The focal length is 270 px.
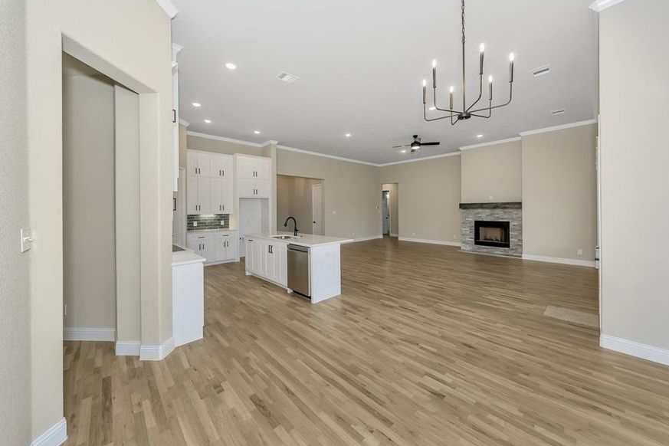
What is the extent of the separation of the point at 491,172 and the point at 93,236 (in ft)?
28.6

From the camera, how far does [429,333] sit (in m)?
2.93

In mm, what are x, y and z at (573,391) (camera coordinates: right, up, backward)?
(1751, -1232, -2001)

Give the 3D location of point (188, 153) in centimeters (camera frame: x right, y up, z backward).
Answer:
(-326, 155, -607)

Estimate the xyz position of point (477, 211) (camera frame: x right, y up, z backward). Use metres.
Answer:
(4.14, 0.35, -7.90)

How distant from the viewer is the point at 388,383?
210 centimetres

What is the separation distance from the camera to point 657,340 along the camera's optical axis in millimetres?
2382

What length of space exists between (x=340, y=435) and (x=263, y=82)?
4.19 meters

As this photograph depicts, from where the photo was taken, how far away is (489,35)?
9.55 ft

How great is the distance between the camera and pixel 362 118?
18.3 feet

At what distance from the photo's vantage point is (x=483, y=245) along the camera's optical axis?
7849mm

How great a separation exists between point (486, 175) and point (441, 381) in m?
7.26

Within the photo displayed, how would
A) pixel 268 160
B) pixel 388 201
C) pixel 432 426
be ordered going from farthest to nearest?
pixel 388 201 → pixel 268 160 → pixel 432 426

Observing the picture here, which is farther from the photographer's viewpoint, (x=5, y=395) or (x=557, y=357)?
(x=557, y=357)

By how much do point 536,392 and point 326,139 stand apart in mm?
6596

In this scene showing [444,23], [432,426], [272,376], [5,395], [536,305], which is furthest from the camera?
[536,305]

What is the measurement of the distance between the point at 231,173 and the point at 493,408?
6.66 metres

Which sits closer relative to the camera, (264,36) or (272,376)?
(272,376)

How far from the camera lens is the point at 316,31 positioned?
2815 millimetres

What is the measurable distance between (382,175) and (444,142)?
3.83 meters

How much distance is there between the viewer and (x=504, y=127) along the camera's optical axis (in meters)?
6.35

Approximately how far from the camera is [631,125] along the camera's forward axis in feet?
8.01

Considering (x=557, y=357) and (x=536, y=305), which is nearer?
(x=557, y=357)
